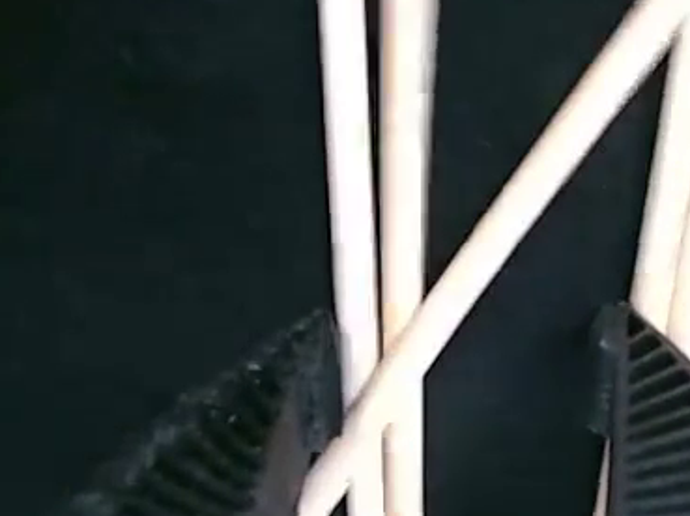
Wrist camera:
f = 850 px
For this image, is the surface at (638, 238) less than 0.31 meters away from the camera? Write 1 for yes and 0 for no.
1
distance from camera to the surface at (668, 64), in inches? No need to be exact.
5
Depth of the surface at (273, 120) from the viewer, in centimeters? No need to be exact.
12
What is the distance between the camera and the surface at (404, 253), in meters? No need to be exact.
0.12
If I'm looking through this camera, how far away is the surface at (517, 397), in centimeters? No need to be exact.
13
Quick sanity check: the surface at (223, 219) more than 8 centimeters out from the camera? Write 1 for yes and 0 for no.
1
